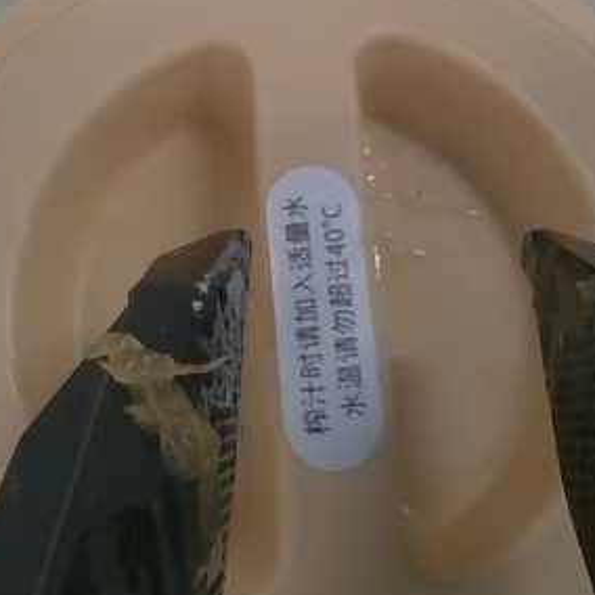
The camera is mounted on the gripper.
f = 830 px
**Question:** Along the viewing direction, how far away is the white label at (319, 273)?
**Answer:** approx. 4 in

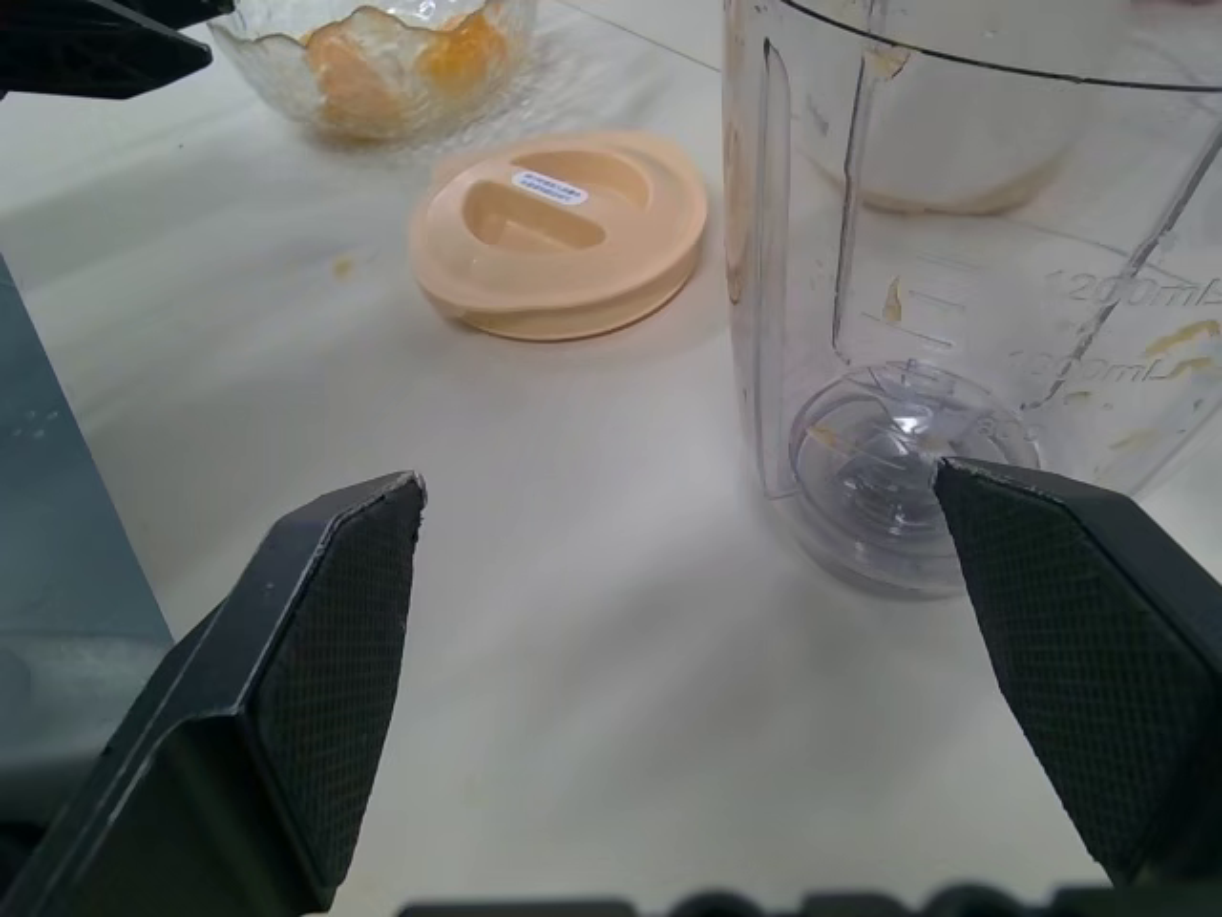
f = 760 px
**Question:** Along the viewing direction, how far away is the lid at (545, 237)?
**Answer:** approx. 13 in

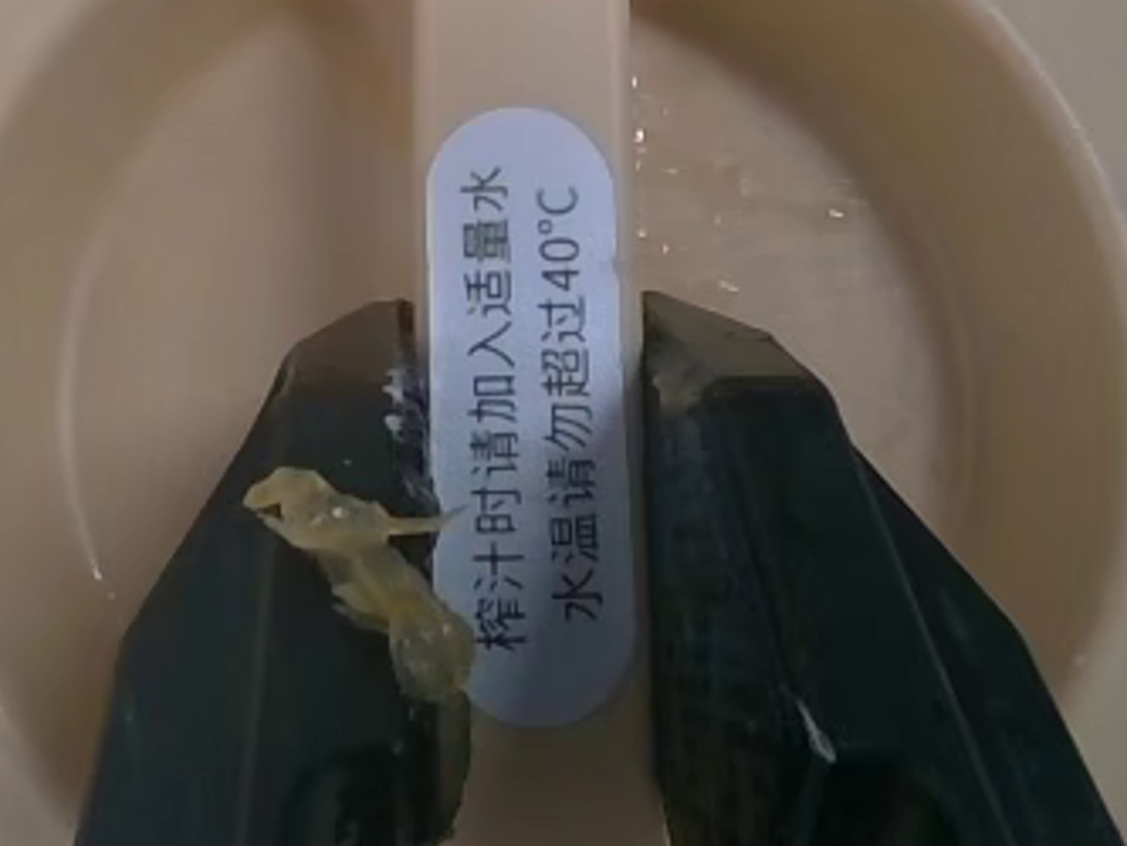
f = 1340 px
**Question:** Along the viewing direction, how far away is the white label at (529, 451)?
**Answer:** approx. 3 in

